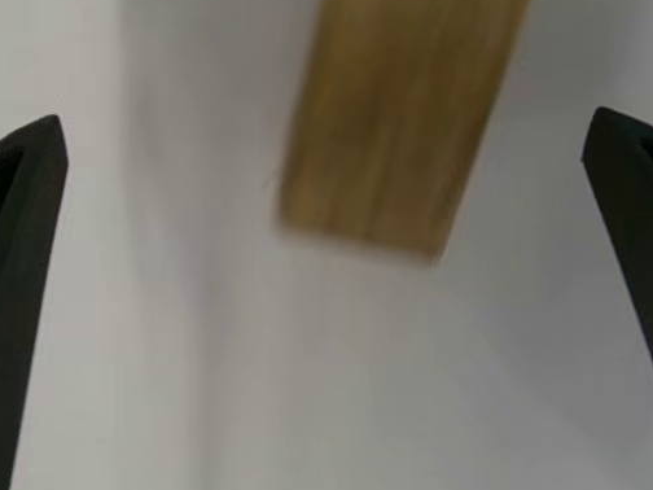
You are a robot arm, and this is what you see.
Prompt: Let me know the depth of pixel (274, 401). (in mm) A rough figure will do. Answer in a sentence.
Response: The distance between the lens and pixel (274, 401) is 197 mm.

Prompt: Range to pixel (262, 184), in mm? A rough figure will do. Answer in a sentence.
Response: In this image, the depth of pixel (262, 184) is roughly 165 mm.

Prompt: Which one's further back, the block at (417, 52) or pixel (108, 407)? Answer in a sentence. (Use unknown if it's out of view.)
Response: Between the block at (417, 52) and pixel (108, 407), the object deeper in the scene is pixel (108, 407).

